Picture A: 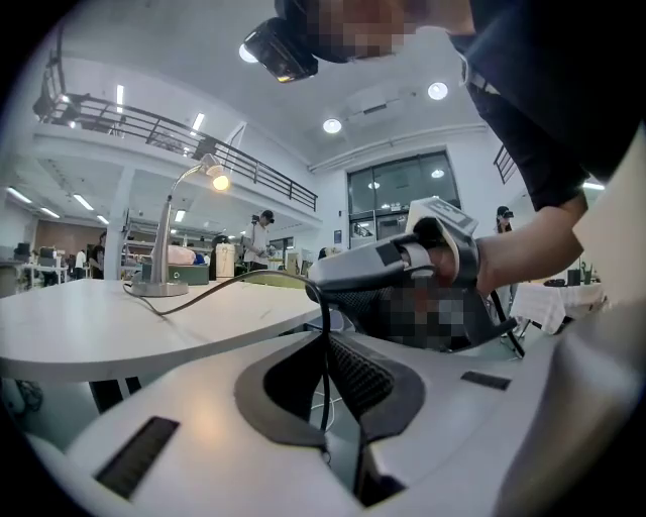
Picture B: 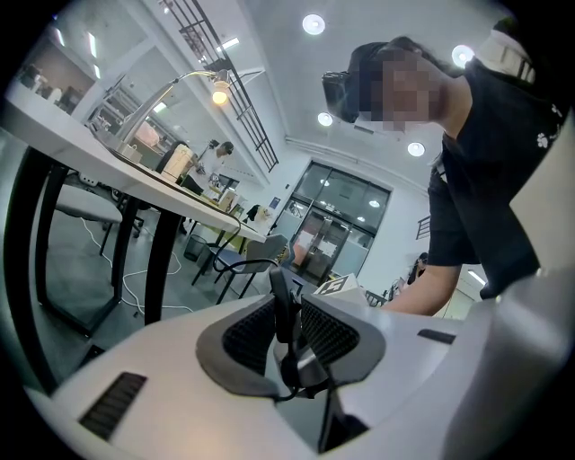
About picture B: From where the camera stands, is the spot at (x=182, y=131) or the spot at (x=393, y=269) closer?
spot at (x=182, y=131)
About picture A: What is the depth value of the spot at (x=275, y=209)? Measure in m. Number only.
3.70
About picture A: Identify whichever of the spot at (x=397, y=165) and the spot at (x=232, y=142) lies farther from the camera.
spot at (x=397, y=165)
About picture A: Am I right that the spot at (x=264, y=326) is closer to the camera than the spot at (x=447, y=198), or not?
yep
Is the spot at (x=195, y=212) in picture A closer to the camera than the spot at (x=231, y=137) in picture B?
nope
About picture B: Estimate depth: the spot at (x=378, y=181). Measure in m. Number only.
4.33
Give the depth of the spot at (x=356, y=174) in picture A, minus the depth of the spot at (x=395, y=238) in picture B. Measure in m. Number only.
1.21
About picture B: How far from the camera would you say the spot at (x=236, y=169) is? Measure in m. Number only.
4.75
